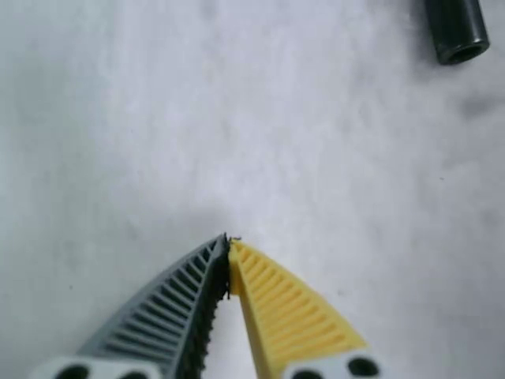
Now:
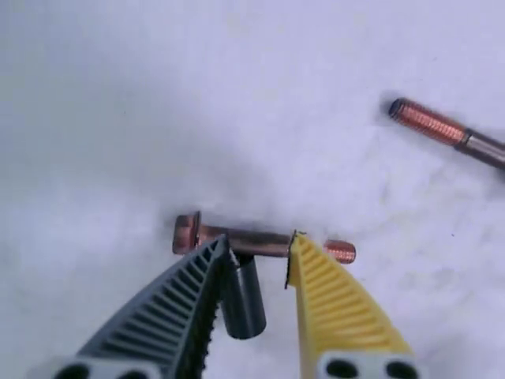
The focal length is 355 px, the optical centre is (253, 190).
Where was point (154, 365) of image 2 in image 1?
on the gripper
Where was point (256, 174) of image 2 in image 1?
out of view
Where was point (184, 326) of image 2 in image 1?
on the gripper
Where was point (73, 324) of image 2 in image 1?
[259, 75]
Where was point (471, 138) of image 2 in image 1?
out of view
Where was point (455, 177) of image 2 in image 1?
out of view
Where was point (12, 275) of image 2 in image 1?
[205, 19]
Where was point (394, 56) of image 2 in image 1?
out of view
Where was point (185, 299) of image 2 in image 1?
on the gripper
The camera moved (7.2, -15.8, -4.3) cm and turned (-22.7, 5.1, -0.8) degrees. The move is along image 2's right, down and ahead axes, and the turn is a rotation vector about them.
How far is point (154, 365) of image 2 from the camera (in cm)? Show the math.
Same point in image 1: it moves with the camera, so can't triangulate
Depth by eye ≈ 7.4 cm
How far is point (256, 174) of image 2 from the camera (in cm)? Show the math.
Same point in image 1: out of view, so can't triangulate
Depth by eye ≈ 14.1 cm
